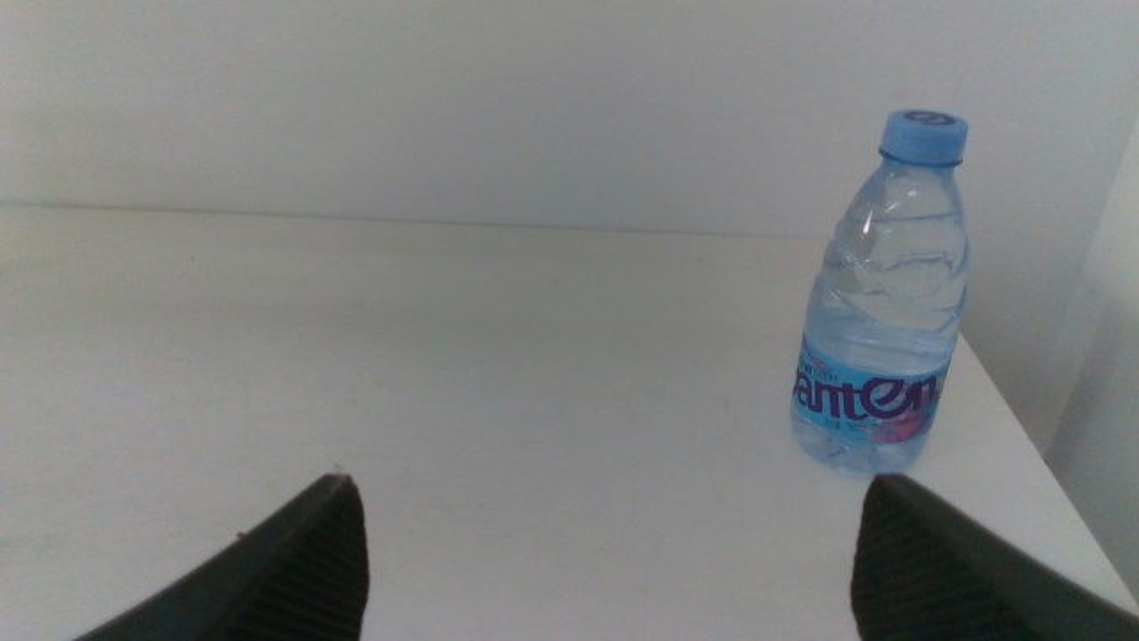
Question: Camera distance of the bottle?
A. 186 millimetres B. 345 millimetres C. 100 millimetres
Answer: B

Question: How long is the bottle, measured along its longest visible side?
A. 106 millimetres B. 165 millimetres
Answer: B

